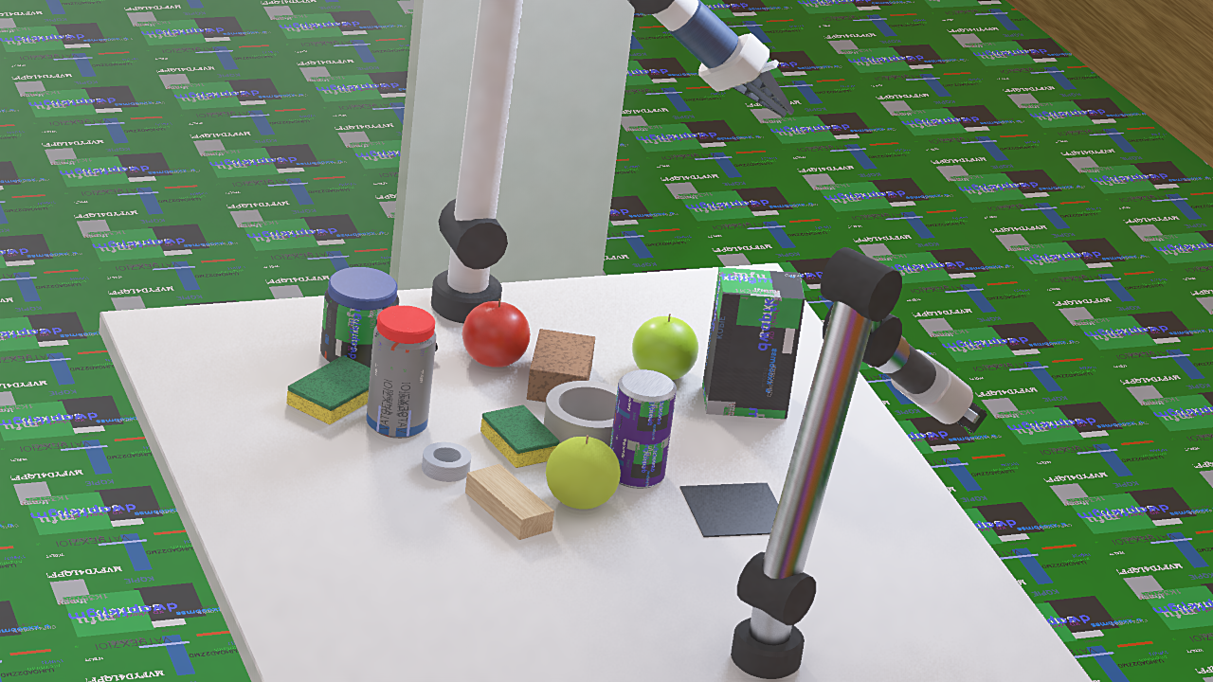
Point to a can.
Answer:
(642, 427)

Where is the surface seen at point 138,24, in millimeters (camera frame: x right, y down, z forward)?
(-907, -615, 7223)

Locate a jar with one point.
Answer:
[401, 371]

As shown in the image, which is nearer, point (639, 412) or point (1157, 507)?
point (639, 412)

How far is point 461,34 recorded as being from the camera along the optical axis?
233.36 inches

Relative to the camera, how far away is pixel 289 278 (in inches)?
252.41

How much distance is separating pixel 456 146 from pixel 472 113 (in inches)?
64.81

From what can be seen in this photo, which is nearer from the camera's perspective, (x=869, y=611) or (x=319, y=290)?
(x=869, y=611)

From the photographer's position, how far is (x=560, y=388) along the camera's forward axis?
4.29 m

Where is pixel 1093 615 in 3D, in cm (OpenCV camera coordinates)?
(75.2, 42.4, 575.8)

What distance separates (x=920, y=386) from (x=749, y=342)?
40.9 cm

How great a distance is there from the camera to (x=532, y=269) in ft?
20.34

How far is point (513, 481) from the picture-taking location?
414.6 centimetres

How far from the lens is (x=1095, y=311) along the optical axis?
662.2cm

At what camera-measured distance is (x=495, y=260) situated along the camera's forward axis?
14.666 ft

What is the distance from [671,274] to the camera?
4665 millimetres

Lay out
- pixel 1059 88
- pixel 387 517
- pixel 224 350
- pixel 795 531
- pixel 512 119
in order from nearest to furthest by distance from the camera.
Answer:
pixel 795 531, pixel 387 517, pixel 224 350, pixel 512 119, pixel 1059 88

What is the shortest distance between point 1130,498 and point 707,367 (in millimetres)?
1850

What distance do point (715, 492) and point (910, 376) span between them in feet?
1.23
